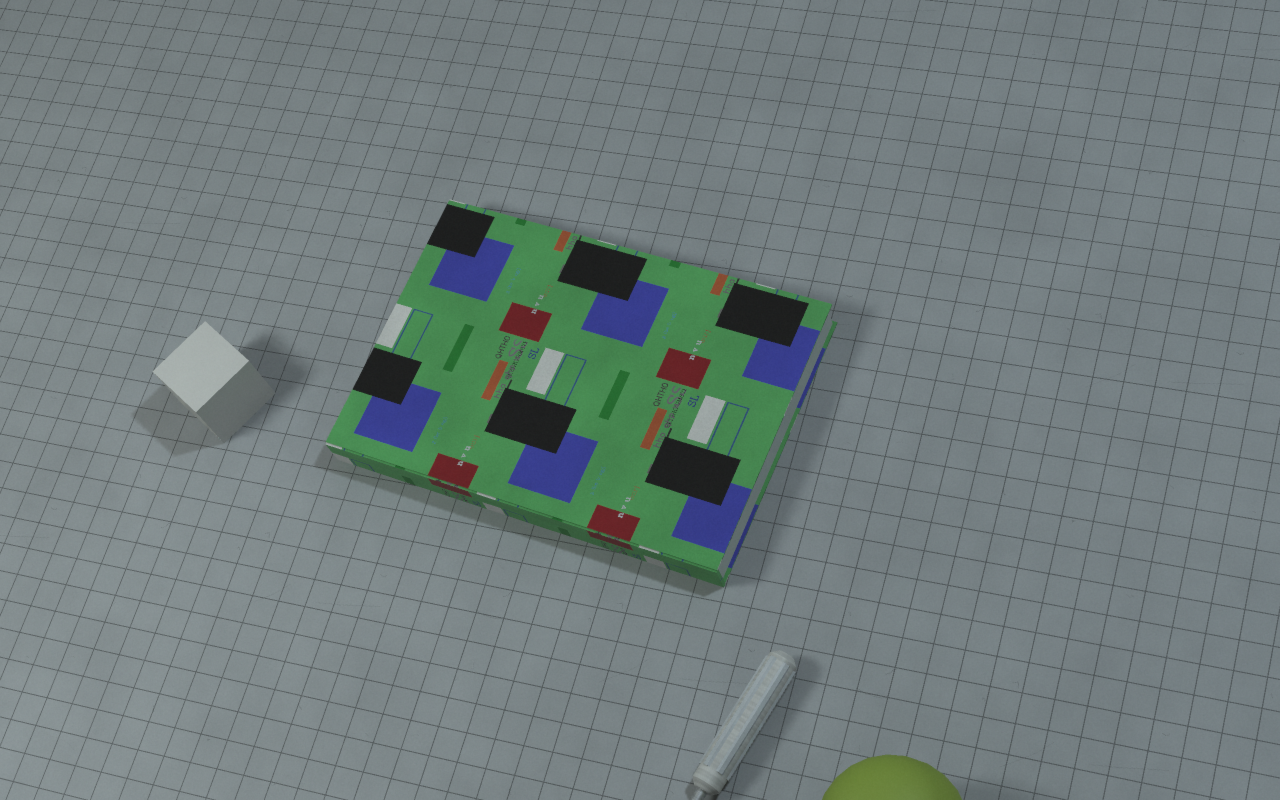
[request] Give me the range from the camera to pixel (1155, 103).
(A) 1121mm
(B) 2259mm
[reply] (A) 1121mm
[request] How far is the block near (214, 382) from where the picture was taken?
(A) 2256mm
(B) 1126mm
[reply] (B) 1126mm
[request] Depth to pixel (273, 306), please.
(A) 1956mm
(B) 436mm
(C) 719mm
(D) 1186mm
[reply] (D) 1186mm
[request] How far is pixel (685, 518) from me, looking through this camera?
(A) 2026mm
(B) 1053mm
[reply] (B) 1053mm
[request] So how far away from us is the screwdriver near (743, 724) in this picture?
(A) 1977mm
(B) 1006mm
[reply] (B) 1006mm
[request] Tell me the distance from the viewpoint to pixel (1225, 46).
(A) 2712mm
(B) 1127mm
(C) 1748mm
[reply] (B) 1127mm
